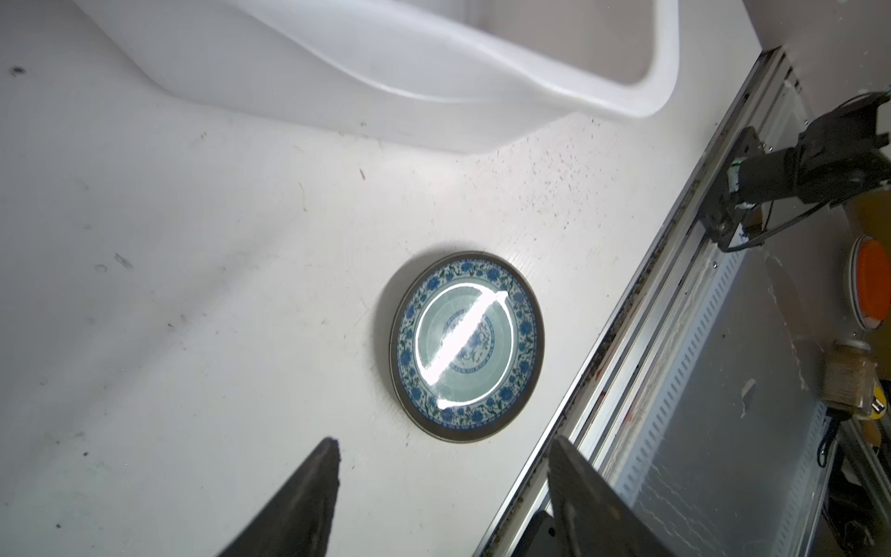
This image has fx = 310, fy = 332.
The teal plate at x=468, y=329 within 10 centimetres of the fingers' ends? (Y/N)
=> N
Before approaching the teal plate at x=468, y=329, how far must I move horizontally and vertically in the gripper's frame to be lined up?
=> 2.6 centimetres right, then 8.2 centimetres down
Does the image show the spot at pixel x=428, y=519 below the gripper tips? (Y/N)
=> Y
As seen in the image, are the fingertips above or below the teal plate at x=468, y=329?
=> below
